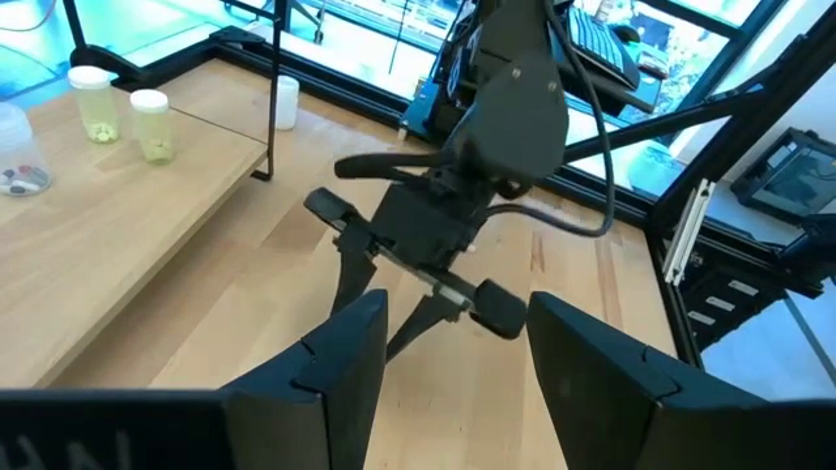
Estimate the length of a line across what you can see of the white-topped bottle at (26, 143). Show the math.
Physical span ≈ 6.0 cm
Edge pixels: (26, 116), (26, 195)
Span in pixels = 195 - 116 = 79 px
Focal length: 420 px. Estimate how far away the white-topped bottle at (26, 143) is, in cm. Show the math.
Distance from the camera = focal length × physical span / span in pixels = 420 × 6.0 / 79 = 31.9 cm
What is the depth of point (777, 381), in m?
1.778
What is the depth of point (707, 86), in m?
2.972
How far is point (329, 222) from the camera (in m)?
0.327
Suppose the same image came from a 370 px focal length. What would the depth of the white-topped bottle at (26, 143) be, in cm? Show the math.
Distance from the camera = focal length × physical span / span in pixels = 370 × 6.0 / 79 = 28.1 cm
